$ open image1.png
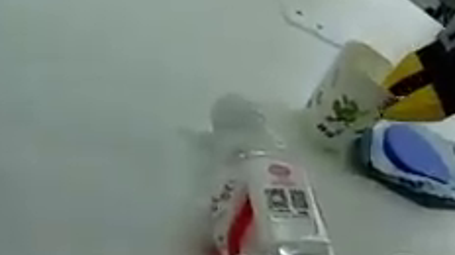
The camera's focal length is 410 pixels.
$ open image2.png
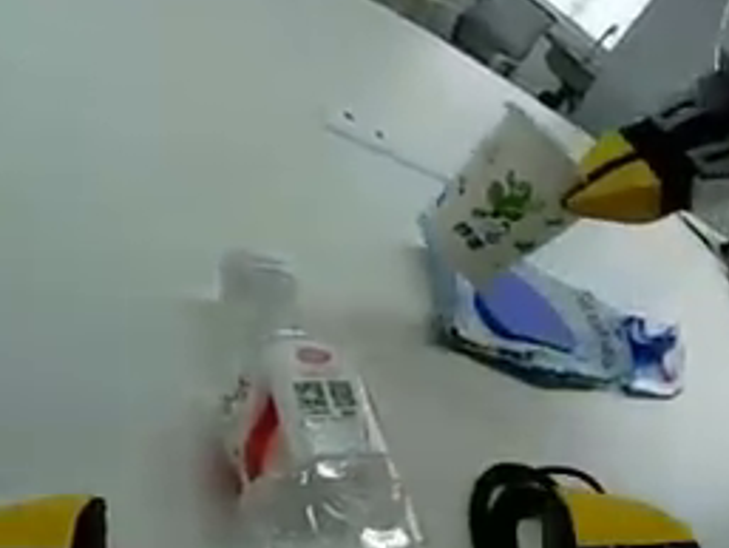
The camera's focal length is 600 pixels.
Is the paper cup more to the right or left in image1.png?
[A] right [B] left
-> [A] right
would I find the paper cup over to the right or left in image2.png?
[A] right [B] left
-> [A] right
